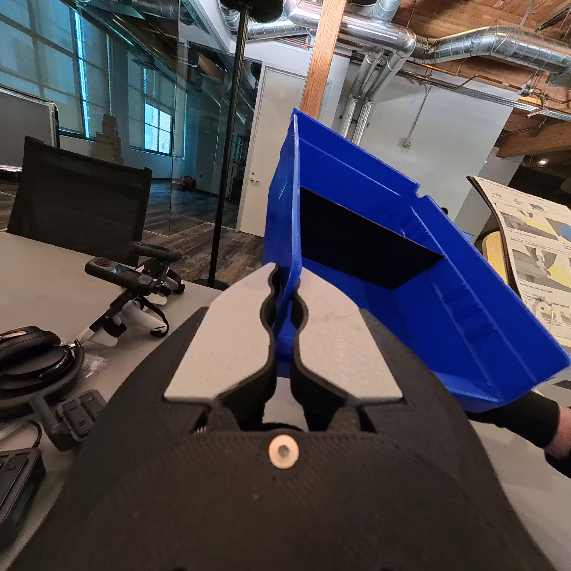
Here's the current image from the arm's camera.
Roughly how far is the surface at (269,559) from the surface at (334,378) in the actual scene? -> 3.8 centimeters
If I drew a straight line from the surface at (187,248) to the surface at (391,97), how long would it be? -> 397.6 centimeters
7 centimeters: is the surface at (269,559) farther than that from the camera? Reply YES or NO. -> NO
